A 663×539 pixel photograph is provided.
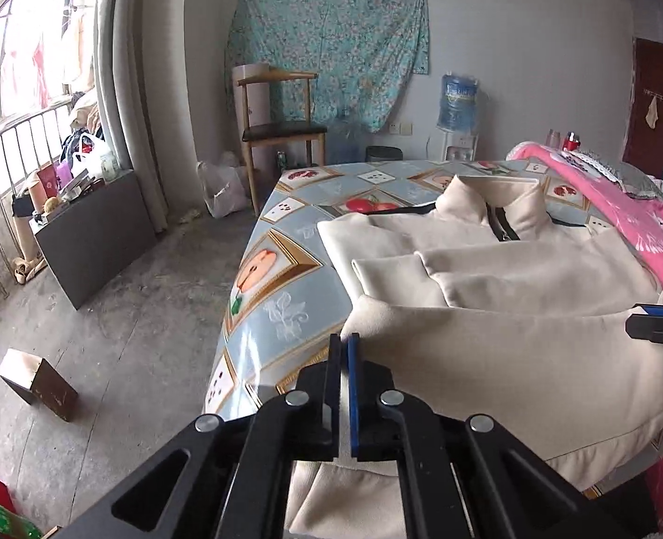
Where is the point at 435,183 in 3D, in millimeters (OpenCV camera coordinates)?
(198, -165, 511)

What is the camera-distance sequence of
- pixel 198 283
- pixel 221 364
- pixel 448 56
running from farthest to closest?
pixel 448 56 > pixel 198 283 > pixel 221 364

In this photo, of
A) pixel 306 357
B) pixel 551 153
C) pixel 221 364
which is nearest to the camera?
pixel 306 357

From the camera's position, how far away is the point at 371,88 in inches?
64.37

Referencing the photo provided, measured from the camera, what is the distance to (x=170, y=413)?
0.613 meters

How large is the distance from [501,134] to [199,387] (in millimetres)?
2379

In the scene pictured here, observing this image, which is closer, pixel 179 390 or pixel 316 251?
pixel 316 251

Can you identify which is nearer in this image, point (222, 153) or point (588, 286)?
point (588, 286)

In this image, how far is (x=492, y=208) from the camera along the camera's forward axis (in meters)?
0.380

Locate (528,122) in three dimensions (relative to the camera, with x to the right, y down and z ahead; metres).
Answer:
(1.523, -1.168, 1.650)

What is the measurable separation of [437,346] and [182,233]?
145.2cm

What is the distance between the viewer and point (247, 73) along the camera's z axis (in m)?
1.394

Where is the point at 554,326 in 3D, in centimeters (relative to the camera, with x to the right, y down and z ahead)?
(14.4, 3.7, 14.3)

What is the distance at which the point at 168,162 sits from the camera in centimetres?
138.0

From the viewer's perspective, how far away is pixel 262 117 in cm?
158.0

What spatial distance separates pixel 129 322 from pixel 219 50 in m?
1.627

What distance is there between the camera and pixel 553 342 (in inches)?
5.41

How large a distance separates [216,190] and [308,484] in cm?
151.3

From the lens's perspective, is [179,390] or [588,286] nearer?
[588,286]

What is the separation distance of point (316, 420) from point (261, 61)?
205.4 centimetres

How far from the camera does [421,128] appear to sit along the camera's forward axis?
1.793m

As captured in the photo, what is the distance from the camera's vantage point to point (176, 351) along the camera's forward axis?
2.542 feet
